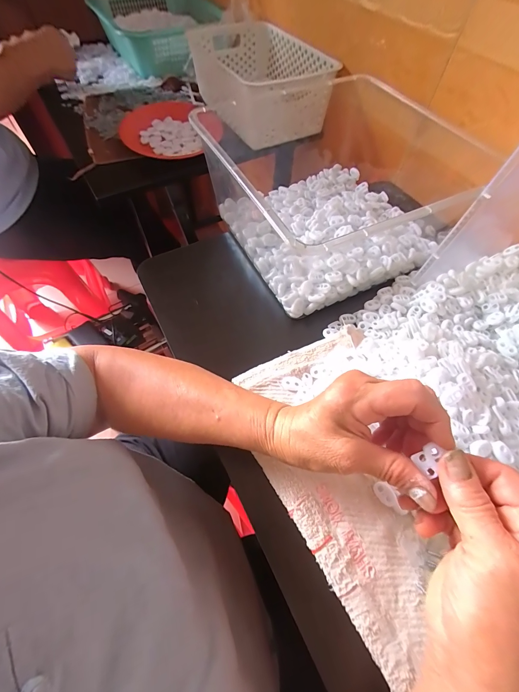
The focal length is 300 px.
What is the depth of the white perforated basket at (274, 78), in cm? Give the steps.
Endpoints: (194, 65), (342, 66)
Physical size ~ 34.0 cm
Size in pixels = sqrt((342 - 194)**2 + (66 - 65)**2) = 148 px
Depth = focal length * physical size / size in pixels = 300 * 34.0 / 148 = 68.9 cm
